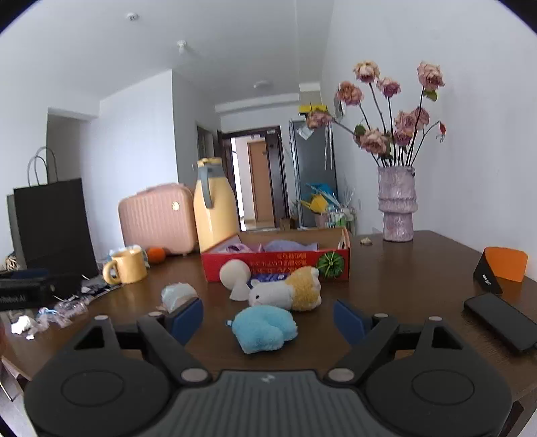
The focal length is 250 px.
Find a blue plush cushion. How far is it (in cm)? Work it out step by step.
Position in the image: (260, 326)
Opposite edges: (233, 332), (295, 323)
Apparent size = √((295 - 233)² + (332 - 323)²) = 63 px
Real size ≈ 8.5 cm
Distance from the camera = focal length · real size / apparent size = 250 · 8.5 / 63 = 33.7 cm
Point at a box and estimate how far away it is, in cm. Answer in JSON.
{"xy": [331, 258], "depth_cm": 49.1}
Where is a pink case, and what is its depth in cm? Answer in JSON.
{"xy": [157, 217], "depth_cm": 81.3}
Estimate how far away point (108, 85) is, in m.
2.479
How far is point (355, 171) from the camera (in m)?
2.135
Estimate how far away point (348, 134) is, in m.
2.179
